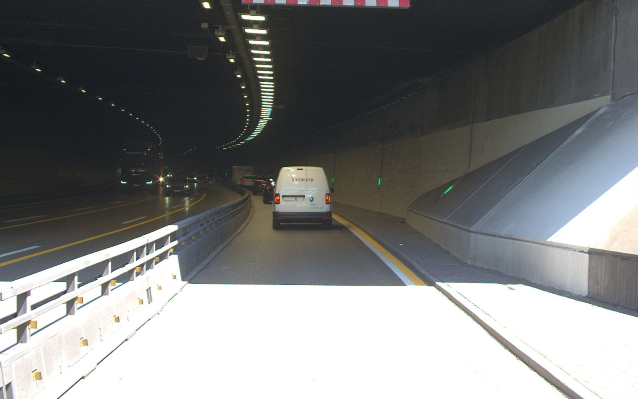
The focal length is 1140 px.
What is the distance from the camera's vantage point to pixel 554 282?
15956 mm

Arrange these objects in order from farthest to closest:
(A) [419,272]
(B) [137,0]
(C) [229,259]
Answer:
(B) [137,0] > (C) [229,259] > (A) [419,272]

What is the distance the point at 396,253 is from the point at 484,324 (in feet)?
34.1

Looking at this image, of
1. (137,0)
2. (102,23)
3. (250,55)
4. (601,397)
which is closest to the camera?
(601,397)

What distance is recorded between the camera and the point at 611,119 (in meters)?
19.1

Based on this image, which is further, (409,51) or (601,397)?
(409,51)

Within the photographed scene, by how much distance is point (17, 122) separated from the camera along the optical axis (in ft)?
219

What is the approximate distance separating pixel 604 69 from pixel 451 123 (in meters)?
15.5

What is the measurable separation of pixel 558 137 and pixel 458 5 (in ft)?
10.8

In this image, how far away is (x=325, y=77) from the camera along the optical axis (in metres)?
39.9

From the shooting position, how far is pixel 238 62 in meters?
36.2

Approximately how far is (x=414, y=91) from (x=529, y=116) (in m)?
16.3

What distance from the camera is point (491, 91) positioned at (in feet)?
98.7

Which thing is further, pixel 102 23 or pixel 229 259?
pixel 102 23

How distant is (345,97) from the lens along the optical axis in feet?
162

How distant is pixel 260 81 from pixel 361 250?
18.1 meters

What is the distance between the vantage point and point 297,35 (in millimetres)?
28175

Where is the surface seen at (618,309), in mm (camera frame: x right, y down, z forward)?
(3557, 1330, 13420)

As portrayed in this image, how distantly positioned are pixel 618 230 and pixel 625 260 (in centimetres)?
87

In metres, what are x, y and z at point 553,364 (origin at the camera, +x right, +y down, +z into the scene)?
(1.93, 1.37, 9.27)

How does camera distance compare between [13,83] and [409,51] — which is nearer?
[409,51]

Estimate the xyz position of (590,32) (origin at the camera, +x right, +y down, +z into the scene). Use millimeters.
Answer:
(5183, -3068, 21560)

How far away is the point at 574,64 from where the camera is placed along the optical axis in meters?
22.4
